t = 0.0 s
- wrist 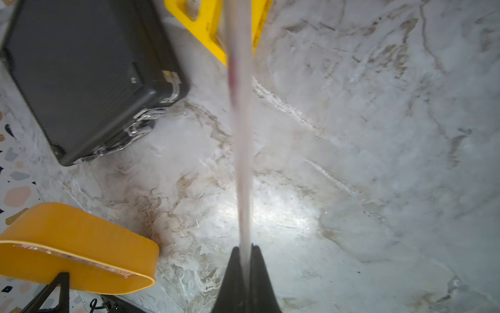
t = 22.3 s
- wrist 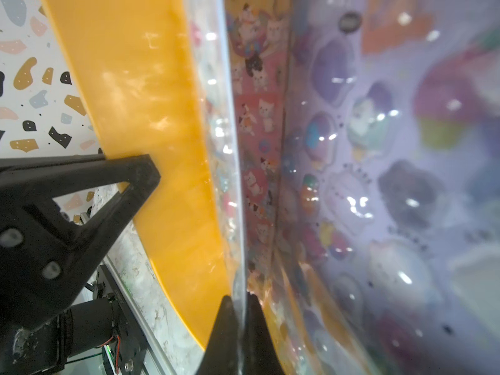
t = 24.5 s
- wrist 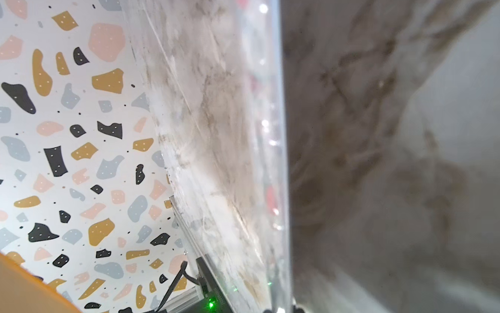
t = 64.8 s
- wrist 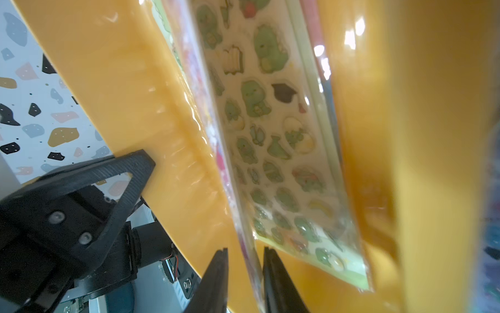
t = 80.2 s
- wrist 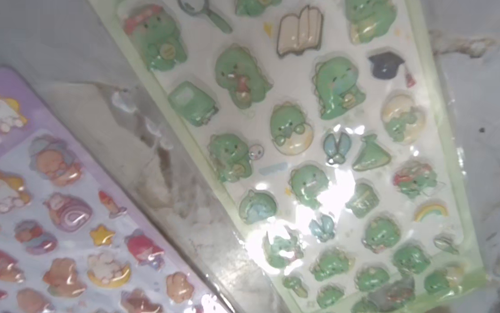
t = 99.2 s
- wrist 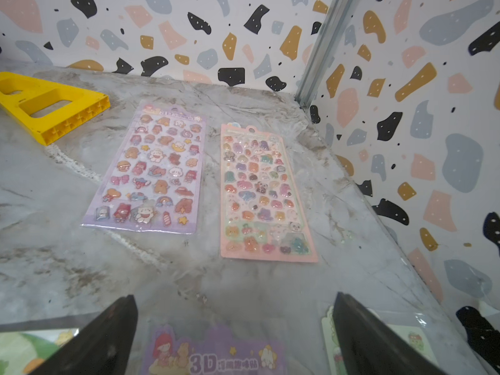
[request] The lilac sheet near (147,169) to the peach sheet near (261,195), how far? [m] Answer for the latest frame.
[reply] 0.128m
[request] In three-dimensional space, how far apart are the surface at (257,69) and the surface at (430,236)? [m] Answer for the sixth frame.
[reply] 0.382m
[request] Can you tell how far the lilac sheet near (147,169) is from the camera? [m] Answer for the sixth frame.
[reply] 0.222m
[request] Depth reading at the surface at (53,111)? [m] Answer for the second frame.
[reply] 0.450m
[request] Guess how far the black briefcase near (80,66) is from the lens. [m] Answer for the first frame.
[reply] 0.227m
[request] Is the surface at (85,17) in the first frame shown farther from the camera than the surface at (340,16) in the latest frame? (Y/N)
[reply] N
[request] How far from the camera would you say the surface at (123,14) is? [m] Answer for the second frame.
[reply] 0.089m
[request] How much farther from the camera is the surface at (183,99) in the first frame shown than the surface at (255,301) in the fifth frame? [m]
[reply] 0.114m
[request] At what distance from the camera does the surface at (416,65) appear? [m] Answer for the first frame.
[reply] 0.157m
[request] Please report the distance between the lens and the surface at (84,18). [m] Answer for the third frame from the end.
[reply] 0.104m
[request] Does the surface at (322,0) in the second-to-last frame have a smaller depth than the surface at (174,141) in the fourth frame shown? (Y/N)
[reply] Y
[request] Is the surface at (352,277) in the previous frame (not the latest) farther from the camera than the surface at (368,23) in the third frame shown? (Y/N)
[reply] Y
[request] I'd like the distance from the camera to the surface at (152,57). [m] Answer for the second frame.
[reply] 0.099m
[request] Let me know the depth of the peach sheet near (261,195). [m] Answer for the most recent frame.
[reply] 0.242m
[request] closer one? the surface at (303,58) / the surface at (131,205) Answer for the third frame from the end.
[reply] The surface at (303,58)
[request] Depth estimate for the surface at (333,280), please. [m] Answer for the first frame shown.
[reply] 0.250m
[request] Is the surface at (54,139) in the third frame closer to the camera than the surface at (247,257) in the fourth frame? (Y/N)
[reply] N
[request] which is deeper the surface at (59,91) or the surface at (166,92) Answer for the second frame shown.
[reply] The surface at (59,91)
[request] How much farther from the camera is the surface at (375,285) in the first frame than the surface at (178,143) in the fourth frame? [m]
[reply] 0.095m
